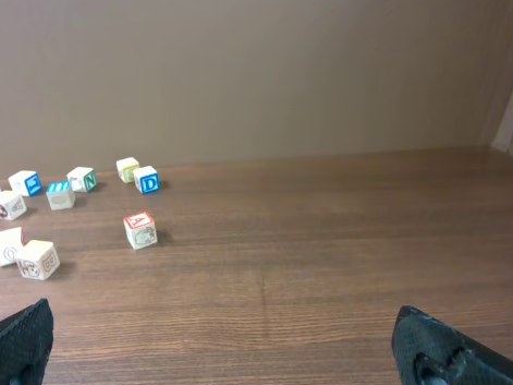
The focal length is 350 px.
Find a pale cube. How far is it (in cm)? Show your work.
Location: (38, 261)
Endpoints: (38, 241), (38, 279)
Size in the image = 279 - 241 = 38 px
True size ≈ 4.1 cm
Distance from the camera = focal length * true size / size in the image = 350 * 4.1 / 38 = 37.8 cm
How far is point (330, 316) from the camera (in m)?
0.32
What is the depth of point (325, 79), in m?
0.58
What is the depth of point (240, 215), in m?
0.48
